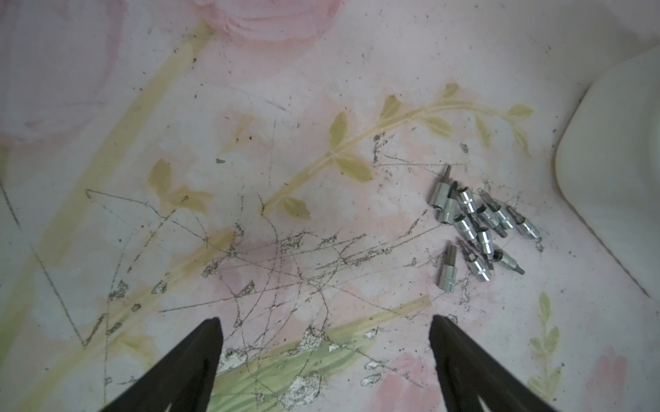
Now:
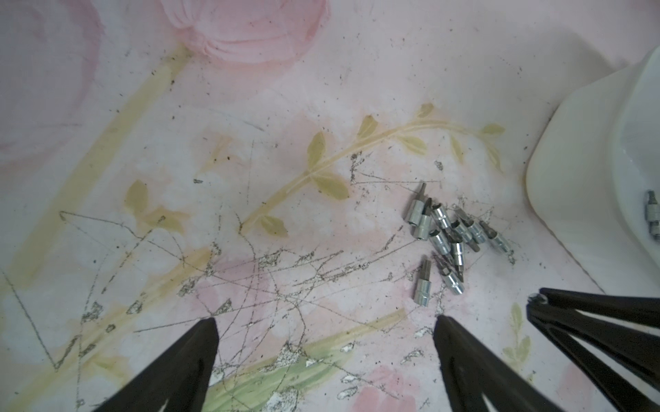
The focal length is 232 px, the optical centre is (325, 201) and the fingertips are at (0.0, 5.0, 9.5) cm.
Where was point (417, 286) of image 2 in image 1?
[442, 272]
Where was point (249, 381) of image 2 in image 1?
[272, 365]
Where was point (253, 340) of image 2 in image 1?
[276, 323]
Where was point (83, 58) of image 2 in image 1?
[107, 36]
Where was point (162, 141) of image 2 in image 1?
[184, 120]
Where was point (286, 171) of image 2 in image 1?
[308, 152]
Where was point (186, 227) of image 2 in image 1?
[209, 207]
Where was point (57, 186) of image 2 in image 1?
[83, 165]
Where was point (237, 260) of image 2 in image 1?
[259, 242]
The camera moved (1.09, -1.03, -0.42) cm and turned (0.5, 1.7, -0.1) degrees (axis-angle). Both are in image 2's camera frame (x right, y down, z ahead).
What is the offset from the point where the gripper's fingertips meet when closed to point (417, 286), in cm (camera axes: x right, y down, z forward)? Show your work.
In image 1: (442, 272)
Lens distortion: small
Corrected for the turn = (442, 272) rotated by (-0.5, -1.7, 0.1) degrees = (434, 273)
Disparity in x = 434 - 417 = 17 px
Pixels from centre = 434 - 325 = 109 px
Depth = (focal length * move right - pixels from centre * move ahead) / disparity = (232 * 1.09 - 109 * (-0.42)) / 17 = (252.88 - (-45.78)) / 17 = 298.66 / 17 = 17.6 cm
Right of the camera ~ 7.0 cm
Down from the camera ~ 6.1 cm
Offset = (right, down, depth) - fingertips = (7.0, 6.1, 17.6) - (0.0, 5.0, 9.5) = (7.0, 1.1, 8.1) cm
Between the fingers? no
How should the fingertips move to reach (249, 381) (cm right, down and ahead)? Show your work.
In image 1: (272, 365)
Lens distortion: small
Corrected for the turn = (272, 365) rotated by (-0.5, -1.7, 0.1) degrees = (264, 369)
Disparity in x = 264 - 249 = 15 px
Pixels from centre = 264 - 325 = -61 px
Depth = (focal length * move right - pixels from centre * move ahead) / disparity = (232 * 1.09 - (-61) * (-0.42)) / 15 = (252.88 - 25.62) / 15 = 227.26 / 15 = 15.2 cm
Right of the camera ~ -5.0 cm
Down from the camera ~ 11.1 cm
Offset = (right, down, depth) - fingertips = (-5.0, 11.1, 15.2) - (0.0, 5.0, 9.5) = (-5.0, 6.1, 5.7) cm
Between the fingers? no
